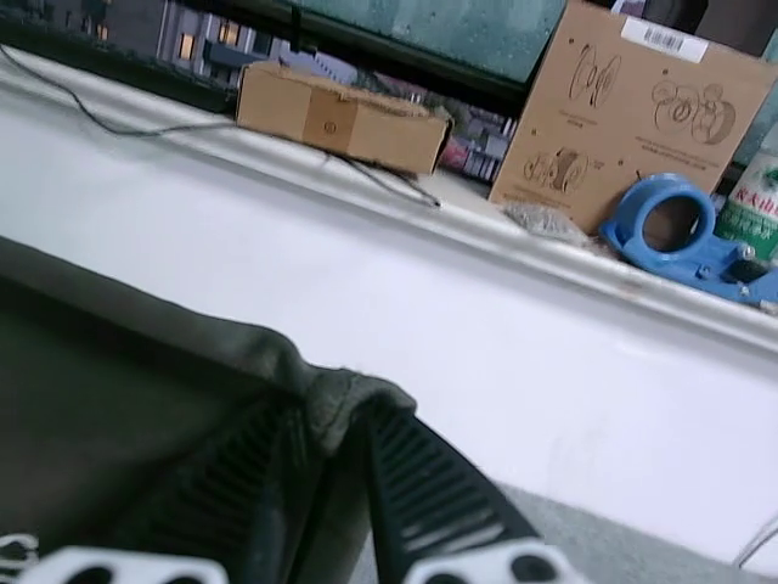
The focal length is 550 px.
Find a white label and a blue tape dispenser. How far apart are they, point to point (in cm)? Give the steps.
White label: pixel (663, 39), depth ≈ 51.8 cm
Blue tape dispenser: pixel (700, 264), depth ≈ 56.4 cm
Difference across the image ≈ 21.8 cm
Depth difference = 56.4 − 51.8 = 4.6 cm
Total distance = √(difference across the image² + depth difference²) = √(21.8² + 4.6²) = 22.3 cm
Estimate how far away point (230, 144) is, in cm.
51.4
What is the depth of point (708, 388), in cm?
59.1
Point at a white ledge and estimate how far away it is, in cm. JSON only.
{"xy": [466, 219], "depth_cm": 53.2}
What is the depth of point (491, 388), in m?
0.612
